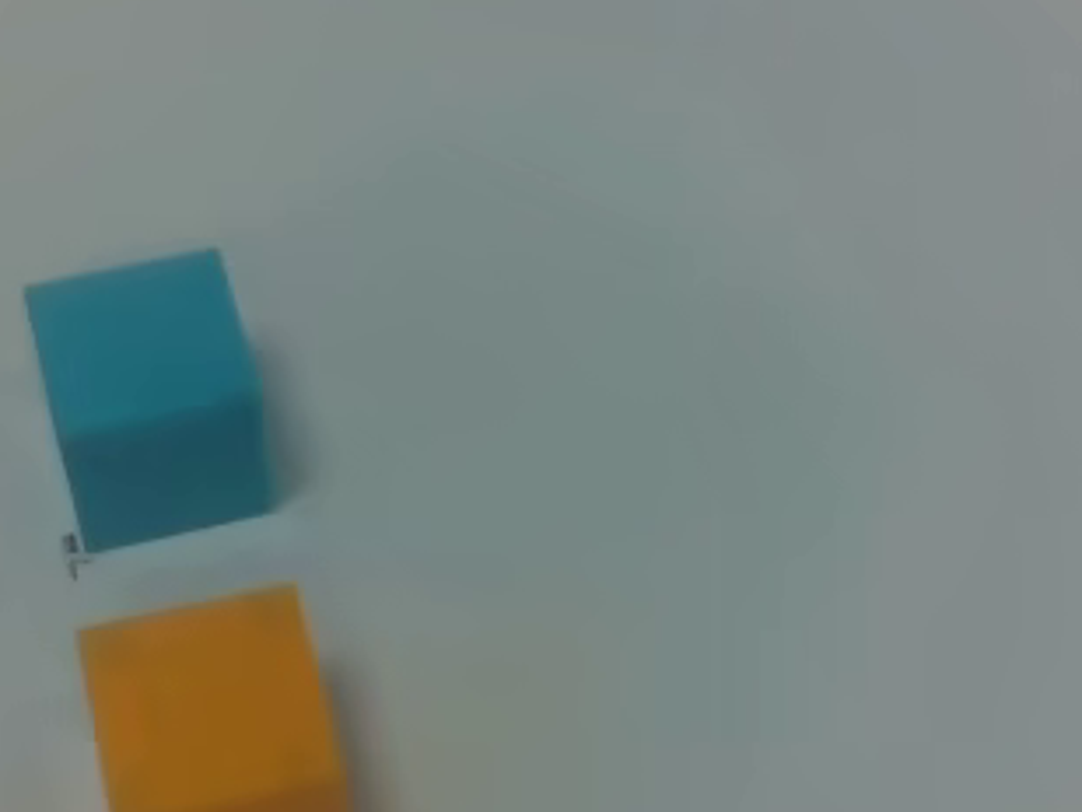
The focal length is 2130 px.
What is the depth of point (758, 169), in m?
0.523
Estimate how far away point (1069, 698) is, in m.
0.428
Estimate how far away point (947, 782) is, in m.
0.416
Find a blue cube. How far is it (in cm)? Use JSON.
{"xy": [148, 390], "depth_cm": 41.7}
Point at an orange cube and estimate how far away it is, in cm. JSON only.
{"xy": [215, 750], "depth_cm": 36.8}
